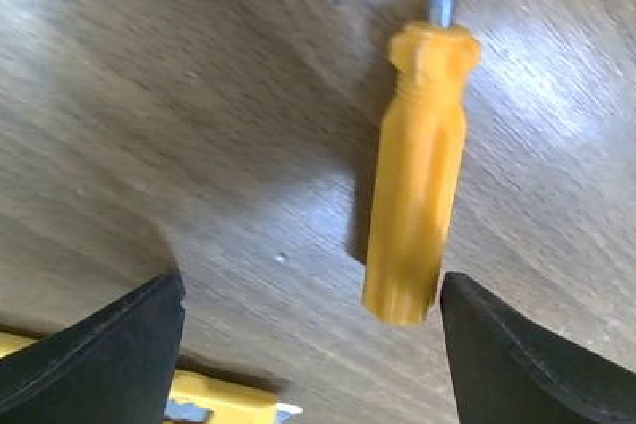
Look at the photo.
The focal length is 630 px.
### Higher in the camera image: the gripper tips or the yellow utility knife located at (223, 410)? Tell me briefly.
The gripper tips are higher in the camera image.

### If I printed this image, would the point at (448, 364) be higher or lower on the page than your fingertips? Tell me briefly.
In the image, the point at (448, 364) appears lower than the fingertips.

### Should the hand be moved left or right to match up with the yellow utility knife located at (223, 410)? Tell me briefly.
Left, I think.

